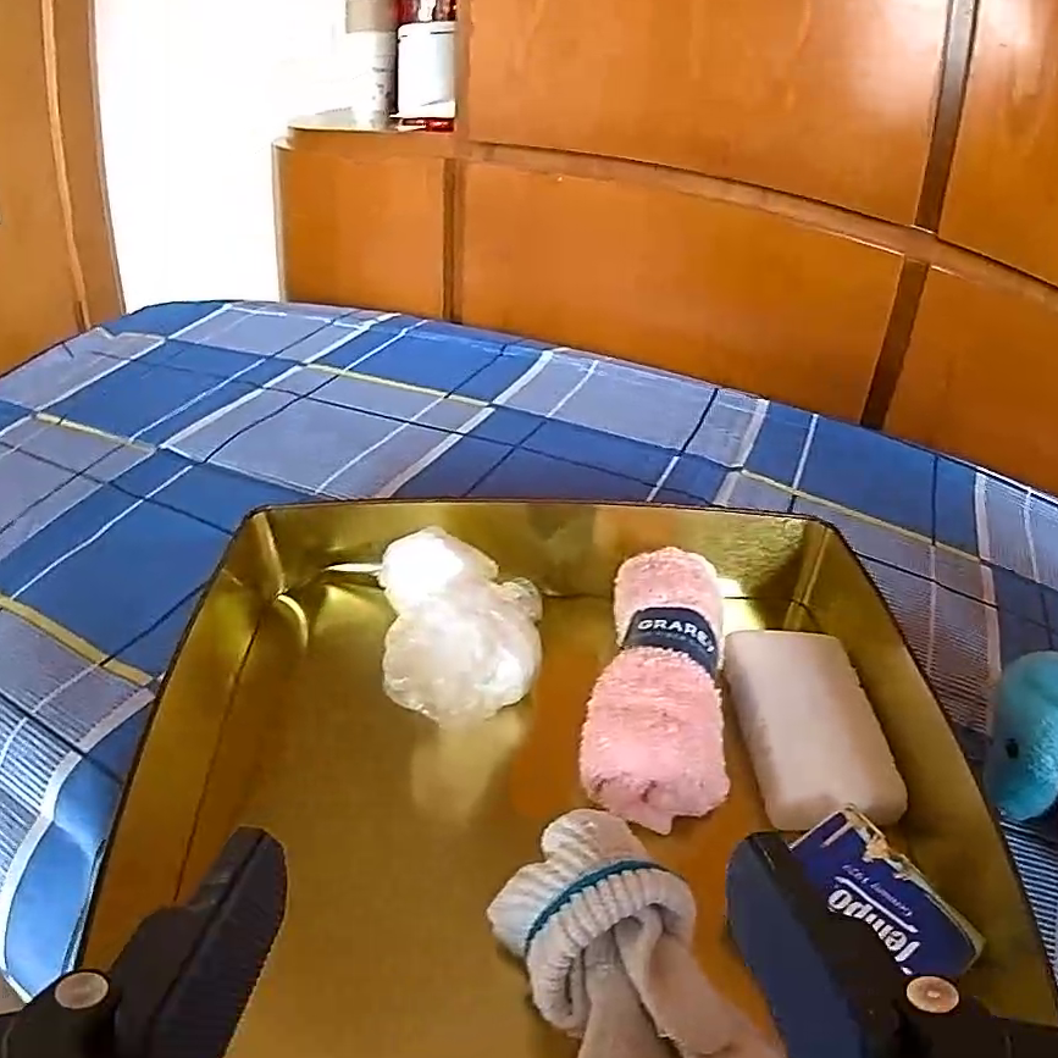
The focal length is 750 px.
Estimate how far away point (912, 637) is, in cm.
33.7
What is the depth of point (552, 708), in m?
0.300
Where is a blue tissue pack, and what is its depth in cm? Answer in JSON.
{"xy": [859, 873], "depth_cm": 21.1}
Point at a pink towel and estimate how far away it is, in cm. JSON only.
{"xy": [648, 746], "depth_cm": 23.9}
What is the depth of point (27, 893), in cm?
23.3
